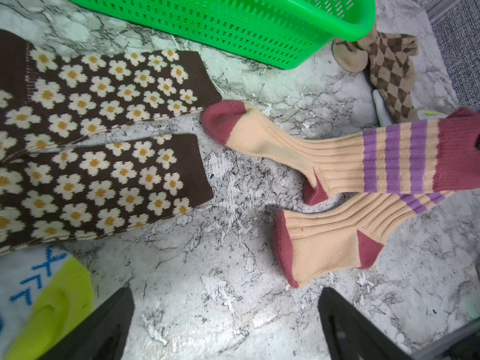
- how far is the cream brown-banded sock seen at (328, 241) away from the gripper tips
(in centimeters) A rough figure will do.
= 20
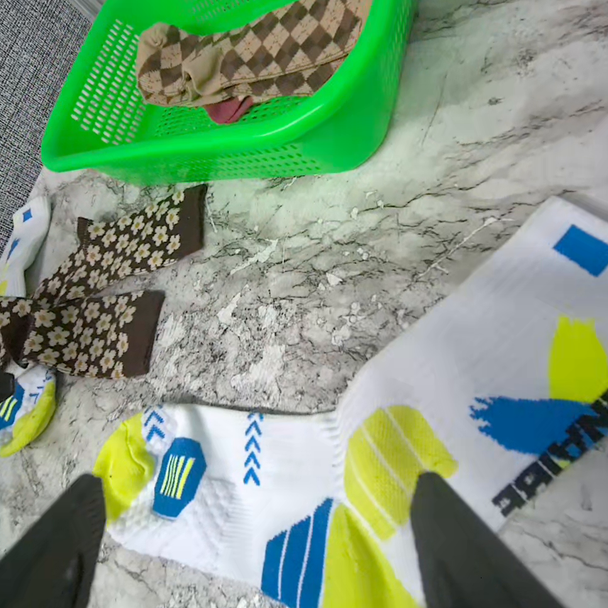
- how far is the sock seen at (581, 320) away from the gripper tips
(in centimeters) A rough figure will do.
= 19
